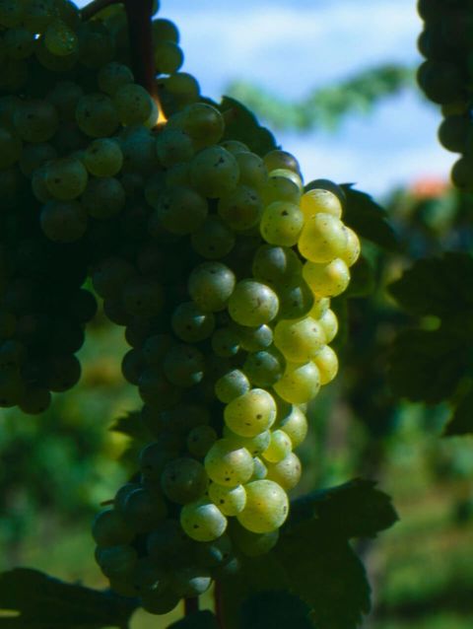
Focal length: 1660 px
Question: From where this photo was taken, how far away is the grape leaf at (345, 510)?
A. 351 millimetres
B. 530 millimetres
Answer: B.

